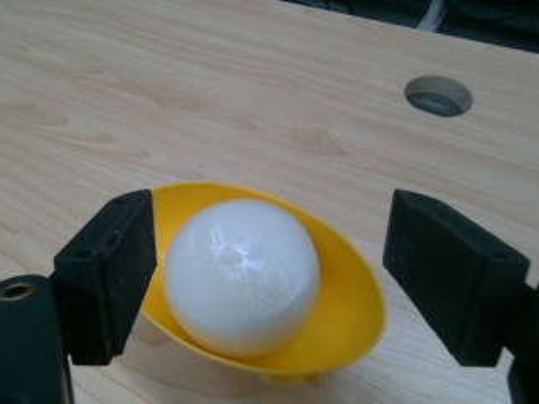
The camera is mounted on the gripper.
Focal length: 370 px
Please work out how wide the white ball located at (241, 276) is.
=> My estimate is 6.1 cm.
Depth to the yellow bowl located at (339, 335), please.
=> Close to 15.0 cm.
What's the straight distance from the white ball located at (241, 276) over to the yellow bowl located at (339, 335)?
=> It comes to 4.9 cm.
